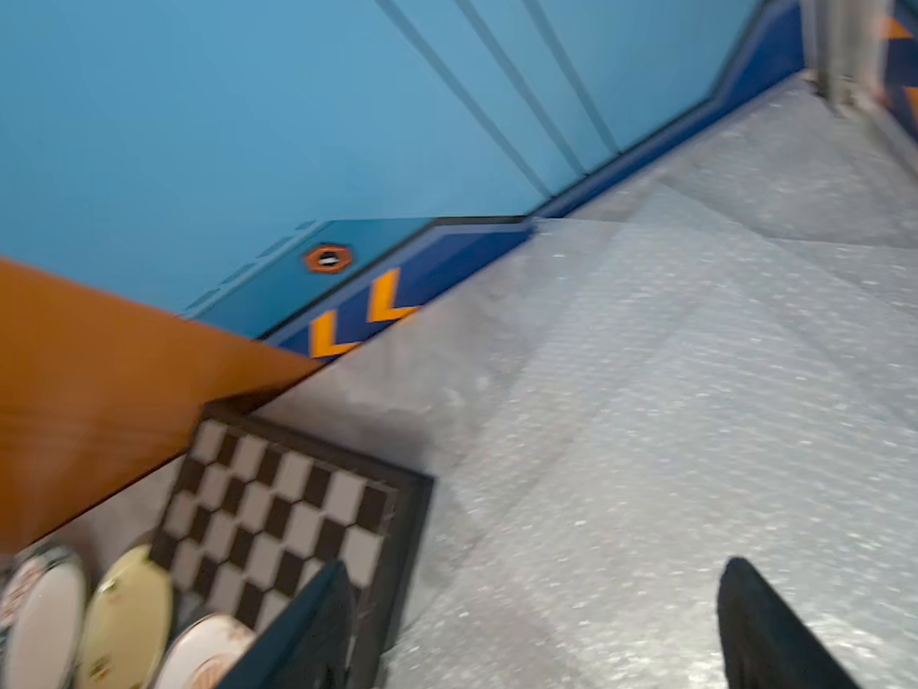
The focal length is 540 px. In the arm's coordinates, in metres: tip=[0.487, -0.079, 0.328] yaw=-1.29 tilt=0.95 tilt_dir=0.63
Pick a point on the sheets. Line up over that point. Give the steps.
Sheets: pixel (781, 436)
Where the gripper would land: (747, 549)
Gap right in the picture ≈ 0.032 m
Gap up in the picture ≈ 0.065 m
Picture right, in the arm's axes = (cos(yaw), sin(yaw)) = (cos(-1.29), sin(-1.29)) = (0.277, -0.961)
Picture up, in the arm's axes = (-sin(yaw), cos(yaw)) = (0.961, 0.277)
Move = gap right × picture right + gap up × picture up = 0.032 × (0.277, -0.961) + 0.065 × (0.961, 0.277) = (0.071, -0.013) m
Goal = tip + move = (0.487, -0.079) + (0.071, -0.013) = (0.558, -0.092) m
Length of the move = √(0.071² + (-0.013)²) = 0.072 m
Lined up to begin with (within 0.02 m)? 0.072 ≥ 0.02, so no
